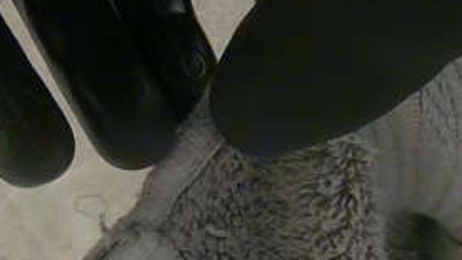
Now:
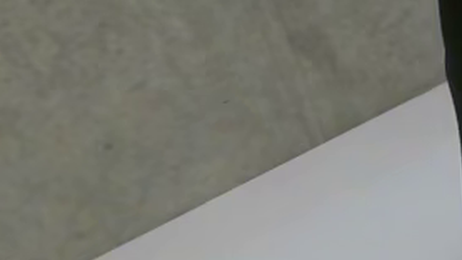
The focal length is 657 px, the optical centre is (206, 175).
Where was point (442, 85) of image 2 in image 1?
out of view
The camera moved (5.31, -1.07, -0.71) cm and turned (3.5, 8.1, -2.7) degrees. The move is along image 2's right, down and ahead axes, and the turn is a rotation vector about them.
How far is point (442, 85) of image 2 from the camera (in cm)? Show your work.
Match in image 1: out of view, so can't triangulate
Depth by eye ≈ 72.1 cm
